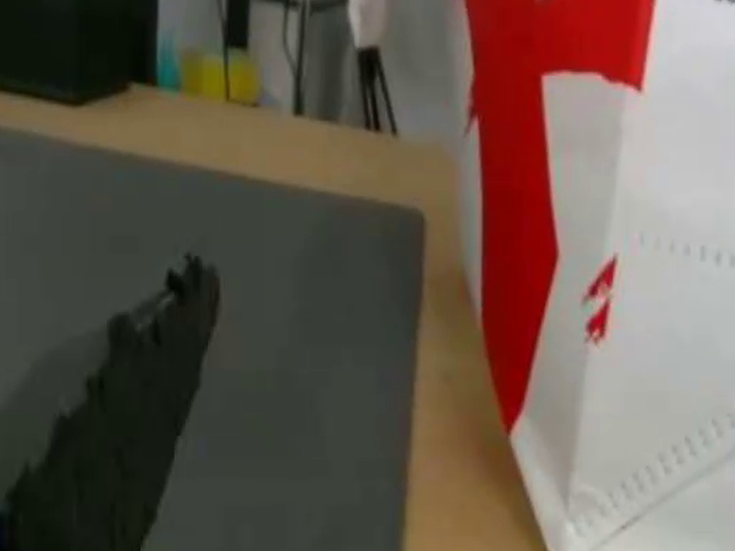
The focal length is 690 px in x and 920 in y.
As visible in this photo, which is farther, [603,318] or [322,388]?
[322,388]

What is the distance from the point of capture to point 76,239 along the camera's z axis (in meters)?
0.440

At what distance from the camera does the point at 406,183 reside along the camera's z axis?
0.651 metres

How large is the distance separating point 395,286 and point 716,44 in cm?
26.8

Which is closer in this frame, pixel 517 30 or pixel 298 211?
pixel 517 30

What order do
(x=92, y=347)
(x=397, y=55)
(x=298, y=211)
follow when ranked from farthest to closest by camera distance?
(x=397, y=55)
(x=298, y=211)
(x=92, y=347)

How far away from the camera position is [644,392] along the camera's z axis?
221mm

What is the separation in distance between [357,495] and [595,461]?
94mm

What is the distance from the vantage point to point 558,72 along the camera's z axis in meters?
0.225

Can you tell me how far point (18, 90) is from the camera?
2.329 ft

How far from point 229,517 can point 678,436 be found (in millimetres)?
161

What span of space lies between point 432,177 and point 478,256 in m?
0.388

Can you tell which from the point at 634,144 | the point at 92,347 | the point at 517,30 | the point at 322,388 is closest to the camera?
the point at 92,347

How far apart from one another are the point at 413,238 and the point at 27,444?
1.485 feet

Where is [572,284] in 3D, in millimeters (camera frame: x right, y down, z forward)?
(70, 2, 227)

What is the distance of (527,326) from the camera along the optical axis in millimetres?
251

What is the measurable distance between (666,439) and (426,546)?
0.300ft

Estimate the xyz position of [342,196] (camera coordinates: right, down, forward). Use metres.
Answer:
(-0.020, -0.050, 0.586)

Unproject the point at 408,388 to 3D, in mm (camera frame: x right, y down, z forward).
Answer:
(21, 43, 342)

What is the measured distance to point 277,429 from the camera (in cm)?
30.2

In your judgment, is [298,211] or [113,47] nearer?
[298,211]

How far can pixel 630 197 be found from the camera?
210 mm

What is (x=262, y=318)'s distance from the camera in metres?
0.383
